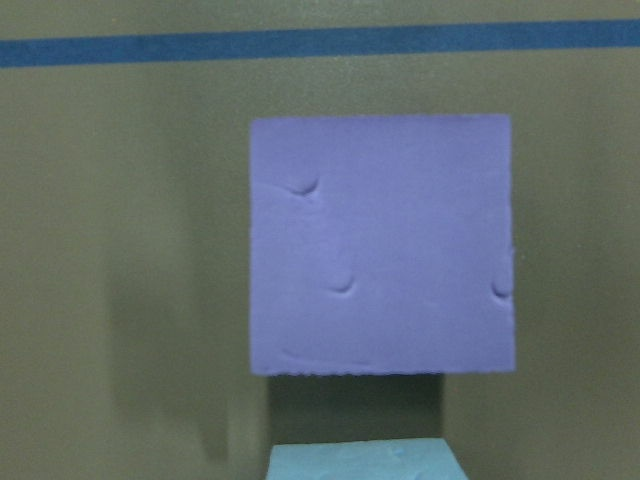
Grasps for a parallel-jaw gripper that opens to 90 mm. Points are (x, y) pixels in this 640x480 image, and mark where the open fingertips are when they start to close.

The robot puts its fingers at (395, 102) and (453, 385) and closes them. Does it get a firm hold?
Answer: Yes

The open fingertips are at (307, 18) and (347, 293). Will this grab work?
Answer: No

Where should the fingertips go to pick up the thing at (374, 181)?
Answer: [[289, 112], [448, 376]]

